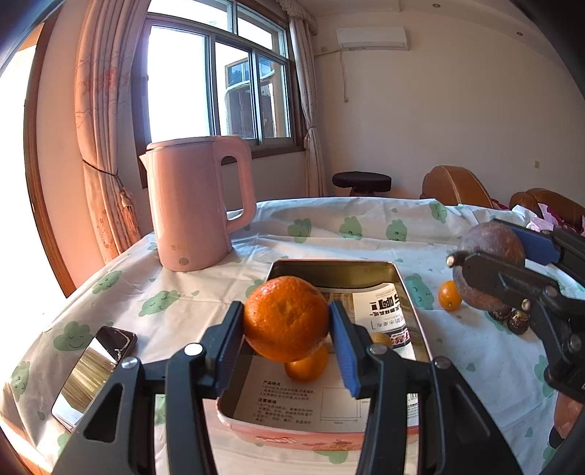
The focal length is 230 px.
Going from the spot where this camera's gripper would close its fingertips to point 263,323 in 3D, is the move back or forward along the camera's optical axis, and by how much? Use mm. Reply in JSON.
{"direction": "back", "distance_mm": 31}

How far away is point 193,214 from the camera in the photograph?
0.325m

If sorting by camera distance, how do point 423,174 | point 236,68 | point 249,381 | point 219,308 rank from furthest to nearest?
point 423,174 > point 236,68 > point 219,308 > point 249,381

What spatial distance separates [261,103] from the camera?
62.80 inches

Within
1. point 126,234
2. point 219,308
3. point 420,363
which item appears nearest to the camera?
point 420,363

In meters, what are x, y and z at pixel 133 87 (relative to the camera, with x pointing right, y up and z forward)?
(-0.711, 0.755, 0.643)

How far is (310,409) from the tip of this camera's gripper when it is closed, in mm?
95

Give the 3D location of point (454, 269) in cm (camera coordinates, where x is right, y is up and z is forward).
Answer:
(8.8, -1.0, 9.3)

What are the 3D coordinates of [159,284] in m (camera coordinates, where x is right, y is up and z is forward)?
(-0.203, -0.055, 0.315)

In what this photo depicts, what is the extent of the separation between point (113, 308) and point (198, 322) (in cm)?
15.1

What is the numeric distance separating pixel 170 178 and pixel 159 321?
20.4 centimetres

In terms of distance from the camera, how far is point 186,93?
101.3 cm

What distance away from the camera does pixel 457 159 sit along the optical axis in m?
1.749

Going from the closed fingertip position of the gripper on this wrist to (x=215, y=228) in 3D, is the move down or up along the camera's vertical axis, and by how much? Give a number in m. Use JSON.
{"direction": "up", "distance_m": 0.071}

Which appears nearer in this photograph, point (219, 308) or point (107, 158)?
point (219, 308)

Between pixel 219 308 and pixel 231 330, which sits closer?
pixel 231 330

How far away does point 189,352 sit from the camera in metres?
0.073

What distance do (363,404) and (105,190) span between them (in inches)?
37.35

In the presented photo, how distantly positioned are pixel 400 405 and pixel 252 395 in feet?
0.485

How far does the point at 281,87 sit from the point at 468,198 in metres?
2.016

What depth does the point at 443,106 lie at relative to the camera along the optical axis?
5.124ft

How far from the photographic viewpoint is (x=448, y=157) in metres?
1.802

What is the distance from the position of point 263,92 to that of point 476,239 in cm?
216.2

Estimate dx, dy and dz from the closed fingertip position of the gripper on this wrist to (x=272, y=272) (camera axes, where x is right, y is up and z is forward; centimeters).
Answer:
(-1.6, 0.8, 12.9)

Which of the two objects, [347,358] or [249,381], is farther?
[249,381]

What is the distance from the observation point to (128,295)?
11.02 inches

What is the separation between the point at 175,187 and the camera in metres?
0.296
